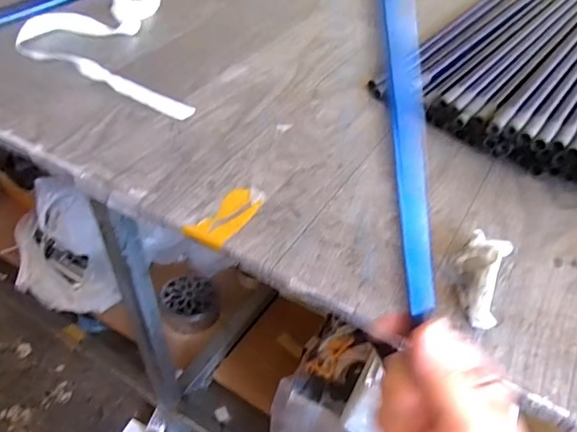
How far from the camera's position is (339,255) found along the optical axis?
43.9 cm

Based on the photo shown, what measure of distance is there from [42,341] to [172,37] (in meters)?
0.87

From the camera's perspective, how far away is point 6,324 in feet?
3.98

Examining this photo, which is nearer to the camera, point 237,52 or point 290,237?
point 290,237

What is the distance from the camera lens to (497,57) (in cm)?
70.3

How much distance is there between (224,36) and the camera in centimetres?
79.1

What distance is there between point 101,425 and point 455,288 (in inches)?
38.62

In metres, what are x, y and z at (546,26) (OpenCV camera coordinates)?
(0.405, -0.294, 0.789)

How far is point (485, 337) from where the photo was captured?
0.38m

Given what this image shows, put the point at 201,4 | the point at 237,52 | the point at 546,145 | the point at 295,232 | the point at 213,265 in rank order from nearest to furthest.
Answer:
the point at 295,232 < the point at 546,145 < the point at 237,52 < the point at 201,4 < the point at 213,265

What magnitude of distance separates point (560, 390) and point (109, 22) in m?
0.77

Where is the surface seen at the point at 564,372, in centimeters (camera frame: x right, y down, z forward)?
(21.2, 12.2, 35.9)

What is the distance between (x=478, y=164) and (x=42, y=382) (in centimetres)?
111.6

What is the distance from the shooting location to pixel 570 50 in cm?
70.1

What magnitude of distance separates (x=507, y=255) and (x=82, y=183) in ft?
1.42

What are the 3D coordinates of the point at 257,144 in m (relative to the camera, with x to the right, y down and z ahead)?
(-0.038, -0.081, 0.559)

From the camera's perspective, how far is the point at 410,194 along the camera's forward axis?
0.761ft

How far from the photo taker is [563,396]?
1.133 ft

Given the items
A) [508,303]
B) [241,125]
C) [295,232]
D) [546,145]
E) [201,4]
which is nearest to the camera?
[508,303]

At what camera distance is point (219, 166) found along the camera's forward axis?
52.5 cm

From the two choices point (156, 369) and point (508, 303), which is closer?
point (508, 303)

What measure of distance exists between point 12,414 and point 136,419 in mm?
298

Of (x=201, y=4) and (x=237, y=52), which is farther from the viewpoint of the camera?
(x=201, y=4)
